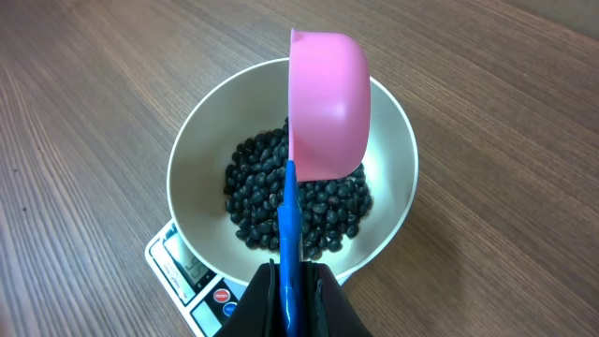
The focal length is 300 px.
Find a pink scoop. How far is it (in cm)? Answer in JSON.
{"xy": [329, 78], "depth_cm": 12.6}
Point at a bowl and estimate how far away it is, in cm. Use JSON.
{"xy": [240, 110], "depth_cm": 25.6}
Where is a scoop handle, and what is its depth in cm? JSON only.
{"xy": [290, 213], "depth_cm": 8.8}
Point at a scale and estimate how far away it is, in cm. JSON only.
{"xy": [204, 295], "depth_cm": 25.9}
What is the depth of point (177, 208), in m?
0.20
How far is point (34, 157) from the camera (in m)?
0.38
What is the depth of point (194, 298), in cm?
26.0
